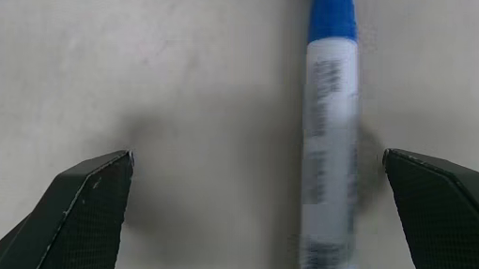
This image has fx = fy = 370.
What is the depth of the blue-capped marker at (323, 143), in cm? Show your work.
Actual size ≈ 1.4 cm
Edge pixels: (302, 143), (357, 144)
Apparent size = √((357 − 302)² + (144 − 143)²) = 55 px
Distance from the camera = focal length × actual size ÷ apparent size = 370 × 1.4 ÷ 55 = 9.4 cm
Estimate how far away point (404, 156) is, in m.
0.088
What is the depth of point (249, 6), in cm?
10.8
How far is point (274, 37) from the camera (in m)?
0.107
